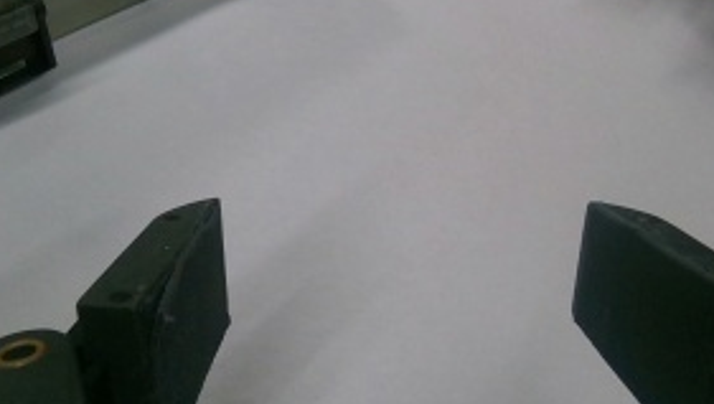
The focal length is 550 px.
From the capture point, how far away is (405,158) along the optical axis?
19.5 cm

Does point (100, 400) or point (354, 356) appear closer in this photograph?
point (100, 400)

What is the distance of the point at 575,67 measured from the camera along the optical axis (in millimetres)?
262

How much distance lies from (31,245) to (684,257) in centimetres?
14.2

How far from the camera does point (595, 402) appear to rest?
167mm

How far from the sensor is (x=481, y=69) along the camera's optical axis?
9.35 inches

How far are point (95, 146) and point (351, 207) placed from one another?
0.256 feet

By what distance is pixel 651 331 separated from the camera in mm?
82

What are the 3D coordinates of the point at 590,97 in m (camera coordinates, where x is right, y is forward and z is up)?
(0.105, 0.253, 0.047)

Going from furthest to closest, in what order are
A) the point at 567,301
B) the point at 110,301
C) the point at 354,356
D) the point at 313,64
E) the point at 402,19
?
the point at 402,19
the point at 313,64
the point at 567,301
the point at 354,356
the point at 110,301

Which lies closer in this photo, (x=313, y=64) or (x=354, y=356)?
(x=354, y=356)

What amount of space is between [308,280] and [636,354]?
0.09 meters

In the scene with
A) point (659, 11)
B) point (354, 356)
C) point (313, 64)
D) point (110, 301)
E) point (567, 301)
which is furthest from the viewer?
point (659, 11)

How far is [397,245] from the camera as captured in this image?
6.87 inches

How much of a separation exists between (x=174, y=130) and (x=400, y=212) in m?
0.08

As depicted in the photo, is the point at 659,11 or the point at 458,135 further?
the point at 659,11

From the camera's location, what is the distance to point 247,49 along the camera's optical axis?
199 millimetres

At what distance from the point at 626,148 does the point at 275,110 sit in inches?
6.05

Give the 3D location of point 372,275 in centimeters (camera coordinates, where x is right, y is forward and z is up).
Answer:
(0.5, 16.5, -2.2)

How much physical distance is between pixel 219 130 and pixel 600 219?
12.0 centimetres

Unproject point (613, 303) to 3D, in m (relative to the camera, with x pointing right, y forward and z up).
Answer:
(0.042, 0.091, -0.017)

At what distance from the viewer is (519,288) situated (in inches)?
7.12

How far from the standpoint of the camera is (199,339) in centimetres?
8.5
